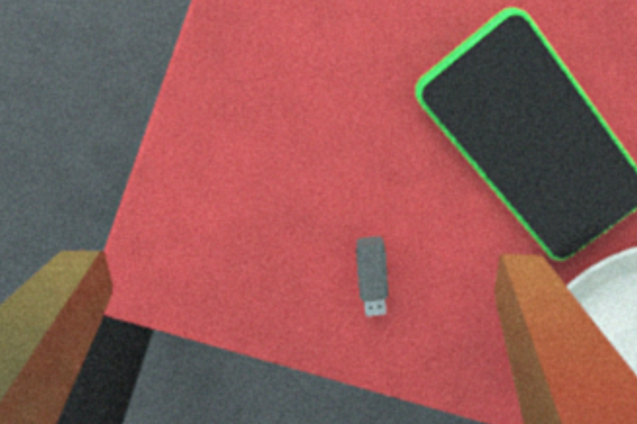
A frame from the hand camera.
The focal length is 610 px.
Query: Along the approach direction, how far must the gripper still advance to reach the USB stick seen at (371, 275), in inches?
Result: 7.0 in
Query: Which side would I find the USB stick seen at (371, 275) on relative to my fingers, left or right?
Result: right
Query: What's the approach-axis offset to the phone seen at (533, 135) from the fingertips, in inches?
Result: 7.9 in
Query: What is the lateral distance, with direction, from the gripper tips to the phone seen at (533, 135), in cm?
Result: right 10.2 cm
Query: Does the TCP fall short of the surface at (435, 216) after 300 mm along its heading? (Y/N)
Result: N
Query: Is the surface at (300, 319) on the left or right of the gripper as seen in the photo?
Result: left
